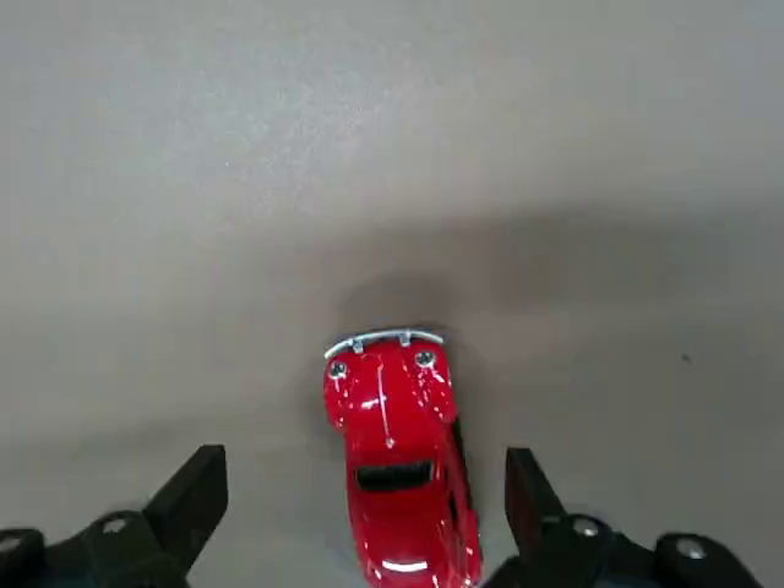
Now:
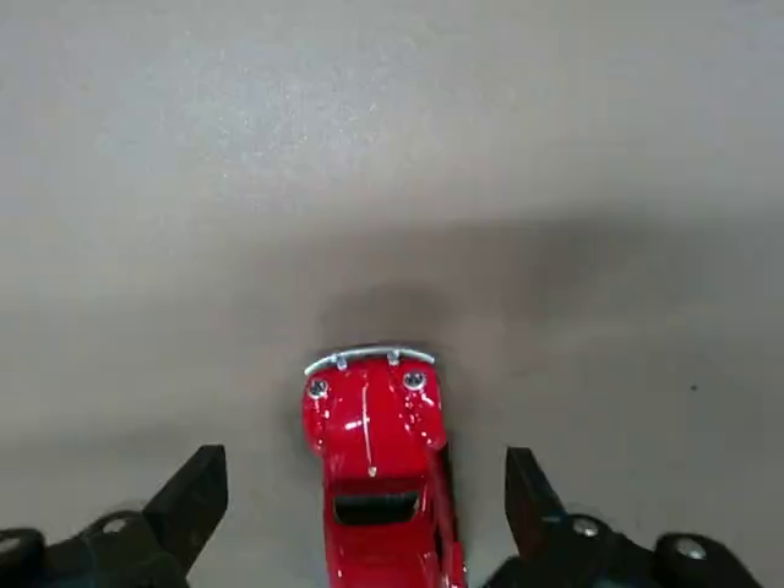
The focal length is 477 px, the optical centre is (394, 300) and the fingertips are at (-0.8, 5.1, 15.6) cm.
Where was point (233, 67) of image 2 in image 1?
[243, 74]
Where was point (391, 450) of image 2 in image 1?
[406, 424]
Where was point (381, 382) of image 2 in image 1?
[395, 362]
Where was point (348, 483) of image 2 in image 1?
[368, 455]
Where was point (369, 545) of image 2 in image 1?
[390, 511]
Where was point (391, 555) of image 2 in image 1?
[410, 520]
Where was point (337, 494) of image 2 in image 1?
[358, 465]
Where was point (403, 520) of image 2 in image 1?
[420, 486]
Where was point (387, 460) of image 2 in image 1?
[403, 434]
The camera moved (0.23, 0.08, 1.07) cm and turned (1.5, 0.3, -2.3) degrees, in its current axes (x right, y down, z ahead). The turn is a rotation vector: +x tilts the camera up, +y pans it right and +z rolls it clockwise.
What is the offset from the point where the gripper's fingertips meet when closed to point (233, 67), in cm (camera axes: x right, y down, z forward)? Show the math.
In image 1: (243, 74)
Lens distortion: small
Corrected for the turn = (243, 74) rotated by (-1.5, -0.3, 2.3) degrees = (251, 83)
Parallax in x = 251 − 233 = 18 px
Pixels from centre = 251 − 394 = -143 px
Depth = (focal length × move right − pixels from centre × move ahead) ÷ parallax = (477 × 0.23 − (-143) × 1.07) ÷ 18 = (109.71 − (-153.01)) ÷ 18 = 262.72 ÷ 18 = 14.6 cm
Right of the camera = (x − centre x) × depth ÷ focal length = (233 − 394) × 14.6 ÷ 477 = -4.9 cm
Down from the camera = (y − centre y) × depth ÷ focal length = (67 − 300) × 14.6 ÷ 477 = -7.1 cm
Offset = (right, down, depth) − fingertips = (-4.9, -7.1, 14.6) − (-0.8, 5.1, 15.6) = (-4.1, -12.2, -1.0) cm
Between the fingers? no
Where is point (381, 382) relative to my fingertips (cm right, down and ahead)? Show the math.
In image 1: (395, 362)
Lens distortion: small
Corrected for the turn = (395, 362) rotated by (-1.5, -0.3, 2.3) degrees = (390, 375)
Parallax in x = 390 − 381 = 9 px, too small to triangulate
Depth by eye ≈ 14.7 cm
Right of the camera = (x − centre x) × depth ÷ focal length = (381 − 394) × 14.7 ÷ 477 = -0.4 cm
Down from the camera = (y − centre y) × depth ÷ focal length = (382 − 300) × 14.7 ÷ 477 = 2.5 cm
Offset = (right, down, depth) − fingertips = (-0.4, 2.5, 14.7) − (-0.8, 5.1, 15.6) = (0.4, -2.6, -0.9) cm
Between the fingers? no
